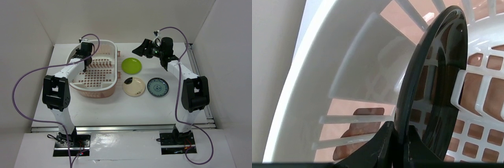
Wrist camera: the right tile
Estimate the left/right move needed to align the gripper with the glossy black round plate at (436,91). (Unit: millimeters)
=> 28 mm to the right
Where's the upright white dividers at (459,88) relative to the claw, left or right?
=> right
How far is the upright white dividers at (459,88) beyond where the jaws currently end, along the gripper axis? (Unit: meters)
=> 0.061 m
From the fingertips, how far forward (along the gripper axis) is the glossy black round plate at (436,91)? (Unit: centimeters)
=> 3.8 cm
